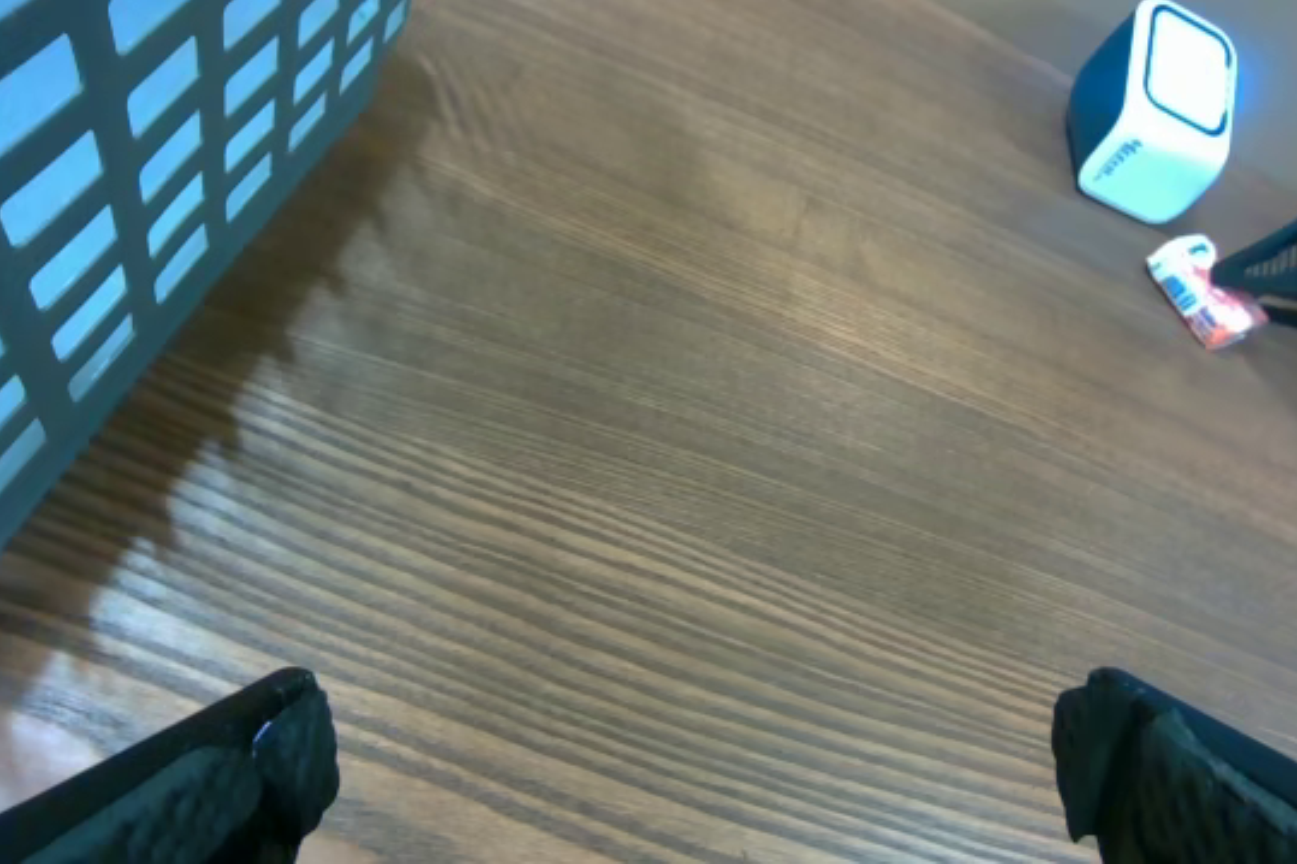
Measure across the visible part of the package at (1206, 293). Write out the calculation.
Actual size ≈ 7.6 cm
Opposite edges: (1169, 244), (1240, 338)
Apparent size = sqrt((1240 - 1169)^2 + (338 - 244)^2) = 118 px
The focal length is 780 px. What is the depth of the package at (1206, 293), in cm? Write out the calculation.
Distance from the camera = focal length * actual size / apparent size = 780 * 7.6 / 118 = 50.2 cm
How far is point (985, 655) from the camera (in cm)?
33.1
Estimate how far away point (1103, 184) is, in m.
0.54
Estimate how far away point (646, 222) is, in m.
0.38
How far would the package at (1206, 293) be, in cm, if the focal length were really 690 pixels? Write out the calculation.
Distance from the camera = focal length * actual size / apparent size = 690 * 7.6 / 118 = 44.4 cm
